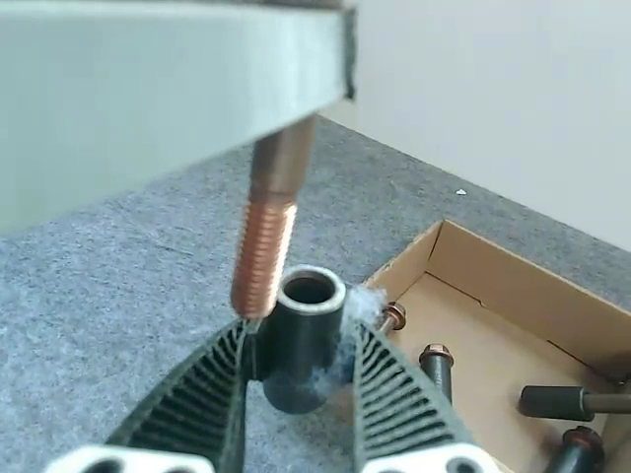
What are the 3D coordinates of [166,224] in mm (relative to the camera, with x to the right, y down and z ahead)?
(-130, -10, 359)

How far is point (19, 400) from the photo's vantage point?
22.7 centimetres

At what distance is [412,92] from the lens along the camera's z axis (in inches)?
18.75

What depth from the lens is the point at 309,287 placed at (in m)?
0.115

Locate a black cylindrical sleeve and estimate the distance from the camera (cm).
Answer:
[297,358], 10.9 cm

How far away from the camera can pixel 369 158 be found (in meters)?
0.497

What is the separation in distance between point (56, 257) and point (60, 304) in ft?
0.158

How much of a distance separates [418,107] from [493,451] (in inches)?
13.80

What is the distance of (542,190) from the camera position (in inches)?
17.22

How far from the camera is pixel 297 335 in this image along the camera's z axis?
0.344 ft

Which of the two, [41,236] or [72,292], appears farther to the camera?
[41,236]

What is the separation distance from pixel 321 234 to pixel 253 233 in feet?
0.948

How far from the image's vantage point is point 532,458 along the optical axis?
24.0cm

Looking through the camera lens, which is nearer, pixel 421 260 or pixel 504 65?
pixel 421 260

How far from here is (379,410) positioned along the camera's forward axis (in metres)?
0.089

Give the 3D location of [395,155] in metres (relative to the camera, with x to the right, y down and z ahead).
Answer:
(0.079, -0.094, 0.511)

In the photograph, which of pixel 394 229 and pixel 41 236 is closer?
pixel 41 236
